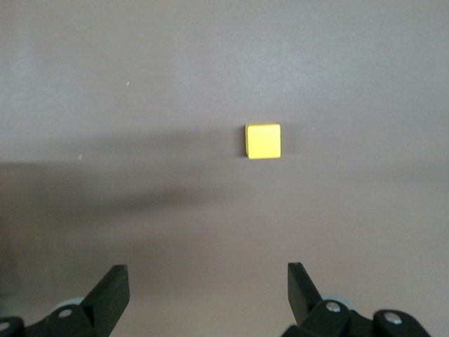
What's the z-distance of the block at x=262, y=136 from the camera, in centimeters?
41.5 cm
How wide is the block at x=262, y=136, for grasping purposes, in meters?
0.053 m
